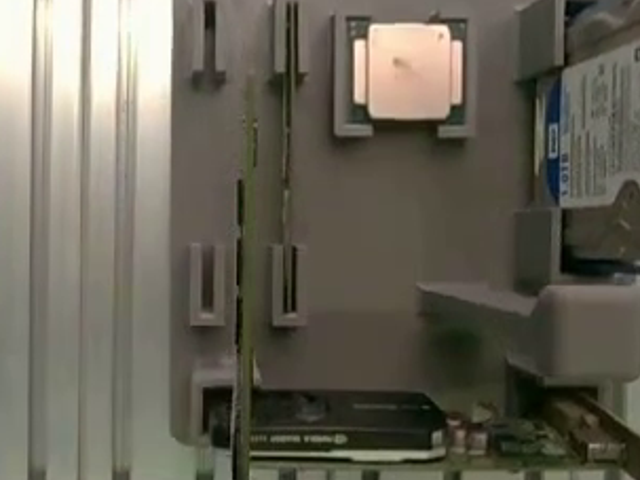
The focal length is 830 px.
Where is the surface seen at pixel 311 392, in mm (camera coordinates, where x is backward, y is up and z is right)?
(-360, -66, -4)

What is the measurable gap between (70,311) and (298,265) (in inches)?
4.35

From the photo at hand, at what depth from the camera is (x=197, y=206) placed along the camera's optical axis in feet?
1.238

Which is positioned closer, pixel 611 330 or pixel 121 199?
pixel 611 330

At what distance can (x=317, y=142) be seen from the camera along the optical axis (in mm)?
388

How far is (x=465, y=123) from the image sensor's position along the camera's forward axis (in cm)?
38.9

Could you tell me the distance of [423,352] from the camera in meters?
0.398

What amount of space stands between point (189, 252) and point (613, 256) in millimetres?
174

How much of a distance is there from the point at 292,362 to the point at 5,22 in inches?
8.19

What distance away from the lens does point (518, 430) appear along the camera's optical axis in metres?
0.354

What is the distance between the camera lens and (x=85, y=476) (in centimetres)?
38.1

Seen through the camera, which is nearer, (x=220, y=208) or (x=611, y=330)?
(x=611, y=330)

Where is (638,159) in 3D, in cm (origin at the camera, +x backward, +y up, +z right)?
(-31.5, 2.8, 11.3)

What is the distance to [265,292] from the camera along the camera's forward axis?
14.85 inches

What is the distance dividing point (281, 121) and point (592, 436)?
7.32 inches

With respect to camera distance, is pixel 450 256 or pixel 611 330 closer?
pixel 611 330

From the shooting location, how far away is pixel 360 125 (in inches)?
15.00

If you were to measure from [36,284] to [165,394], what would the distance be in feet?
0.262

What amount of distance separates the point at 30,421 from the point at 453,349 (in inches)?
7.94

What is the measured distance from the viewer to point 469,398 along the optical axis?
15.82 inches

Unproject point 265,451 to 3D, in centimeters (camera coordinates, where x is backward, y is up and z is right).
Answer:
(-31.4, -8.0, -2.1)
